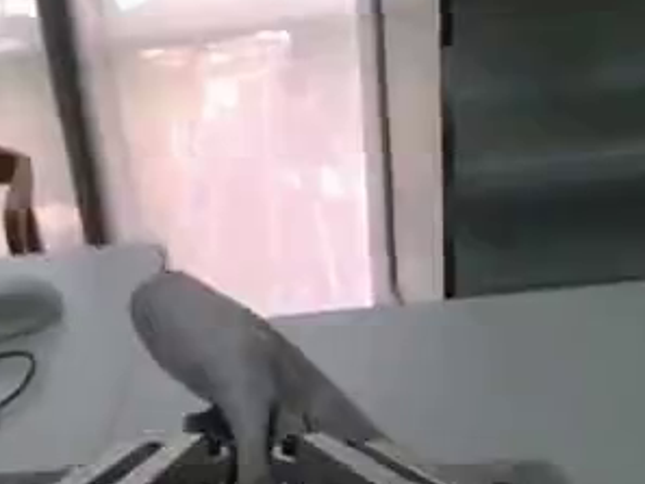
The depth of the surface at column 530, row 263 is 1.59 m.
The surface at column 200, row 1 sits 1.58 m from the camera.
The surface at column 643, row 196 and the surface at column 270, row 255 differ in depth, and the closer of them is the surface at column 643, row 196.
